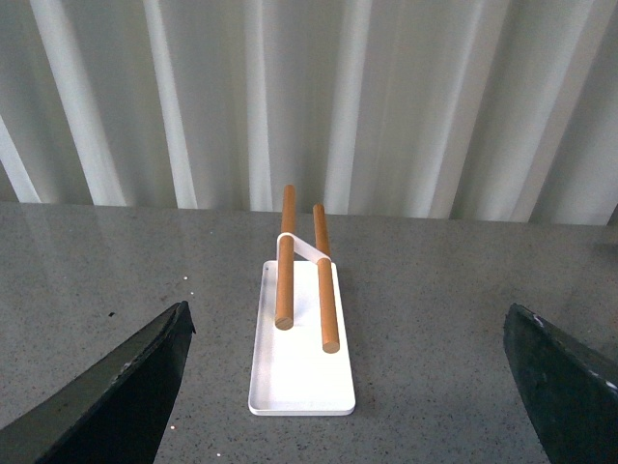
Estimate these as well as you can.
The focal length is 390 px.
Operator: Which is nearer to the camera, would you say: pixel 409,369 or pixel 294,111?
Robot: The closer one is pixel 409,369.
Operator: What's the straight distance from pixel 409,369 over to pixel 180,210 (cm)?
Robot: It comes to 51 cm.
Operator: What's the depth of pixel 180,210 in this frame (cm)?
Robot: Looks like 73 cm.
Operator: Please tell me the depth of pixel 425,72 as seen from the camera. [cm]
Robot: Close to 62 cm.
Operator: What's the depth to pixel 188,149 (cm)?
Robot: Somewhere near 65 cm.
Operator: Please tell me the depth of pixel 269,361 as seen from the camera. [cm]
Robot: 43 cm from the camera.
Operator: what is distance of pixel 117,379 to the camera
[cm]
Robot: Its depth is about 7 cm.
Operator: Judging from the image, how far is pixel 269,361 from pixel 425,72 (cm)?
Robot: Roughly 50 cm in a straight line.
